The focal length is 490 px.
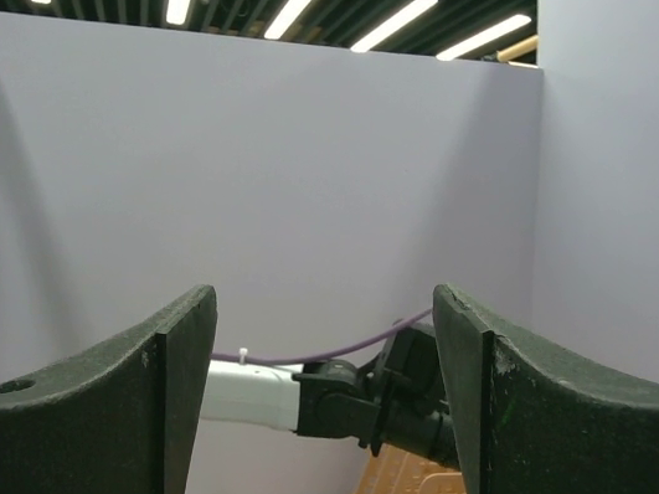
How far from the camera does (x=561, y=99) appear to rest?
2.978 feet

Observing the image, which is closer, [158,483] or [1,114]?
[158,483]

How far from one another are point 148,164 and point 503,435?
811mm

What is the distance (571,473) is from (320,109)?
85.0 cm

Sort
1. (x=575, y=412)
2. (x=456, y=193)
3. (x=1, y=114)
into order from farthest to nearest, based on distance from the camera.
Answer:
(x=456, y=193) > (x=1, y=114) > (x=575, y=412)

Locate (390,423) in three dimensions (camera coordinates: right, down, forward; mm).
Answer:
(57, 164, 454)

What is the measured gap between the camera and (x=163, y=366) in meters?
0.100

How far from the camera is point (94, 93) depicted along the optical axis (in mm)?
782

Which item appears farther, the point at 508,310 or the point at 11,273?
the point at 508,310

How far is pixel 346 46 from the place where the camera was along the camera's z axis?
12.129ft

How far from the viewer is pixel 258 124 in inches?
33.33

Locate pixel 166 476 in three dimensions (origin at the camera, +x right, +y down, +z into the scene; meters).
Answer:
(-0.034, 0.049, 0.103)

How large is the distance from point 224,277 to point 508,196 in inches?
22.47

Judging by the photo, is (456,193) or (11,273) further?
(456,193)

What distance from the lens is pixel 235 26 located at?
3.434m

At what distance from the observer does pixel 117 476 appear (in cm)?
8.0

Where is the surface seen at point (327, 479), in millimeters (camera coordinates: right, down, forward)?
(-5, 431, 905)

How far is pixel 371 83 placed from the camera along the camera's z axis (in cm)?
88.5

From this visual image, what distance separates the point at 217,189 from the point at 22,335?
0.393m

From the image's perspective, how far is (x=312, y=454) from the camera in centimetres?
89.3

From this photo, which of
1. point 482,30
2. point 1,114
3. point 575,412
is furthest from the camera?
point 482,30

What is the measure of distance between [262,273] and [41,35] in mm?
521

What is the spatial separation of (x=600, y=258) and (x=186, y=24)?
332.6 cm
